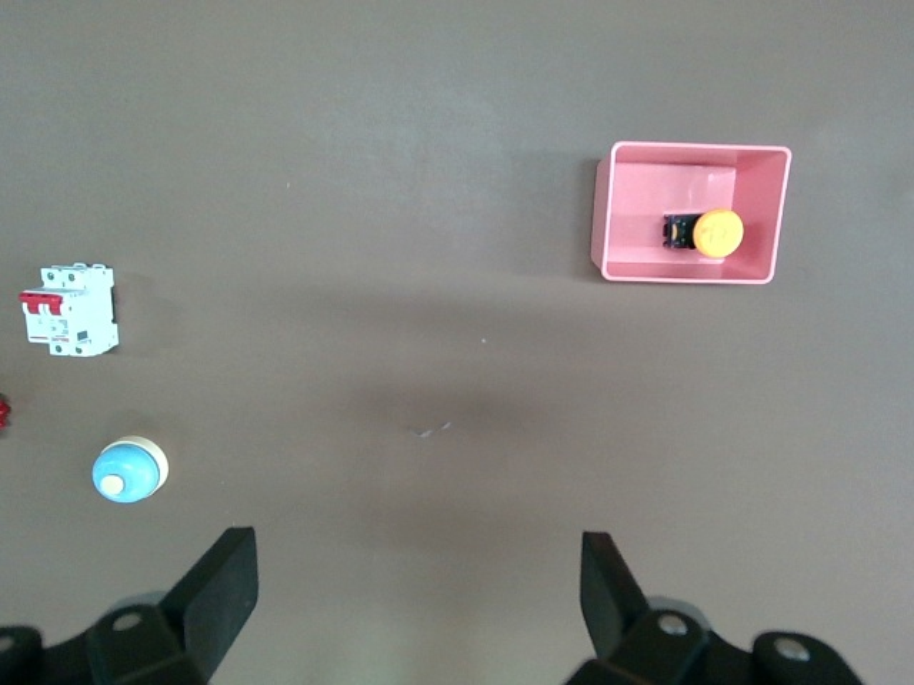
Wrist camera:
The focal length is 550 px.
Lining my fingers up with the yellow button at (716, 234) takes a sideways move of 21.4 centimetres right.
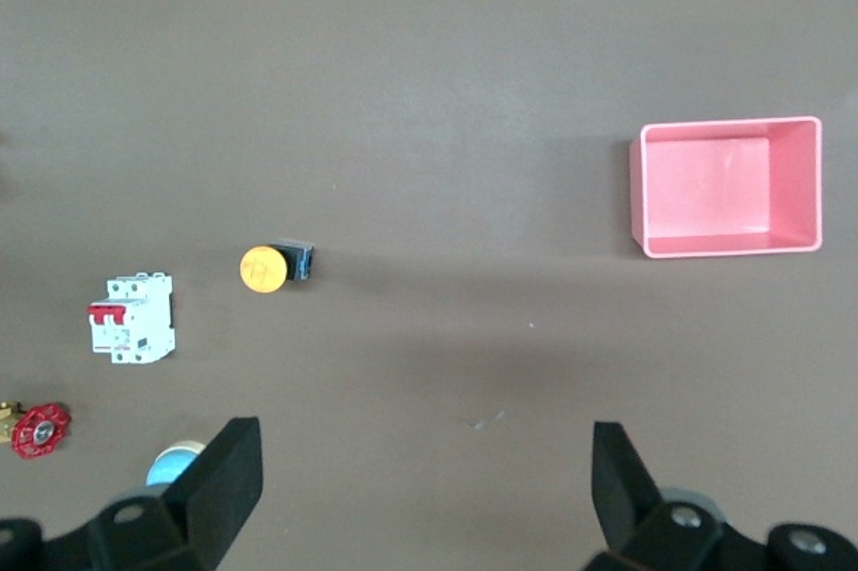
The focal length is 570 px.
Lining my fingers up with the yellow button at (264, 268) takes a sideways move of 15.4 centimetres left.
